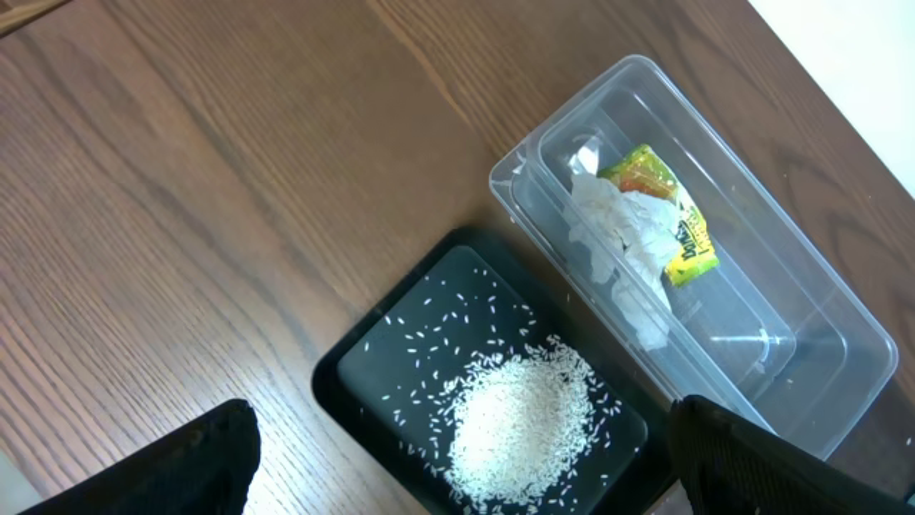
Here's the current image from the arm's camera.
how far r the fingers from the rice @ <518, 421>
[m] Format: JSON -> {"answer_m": 0.327}
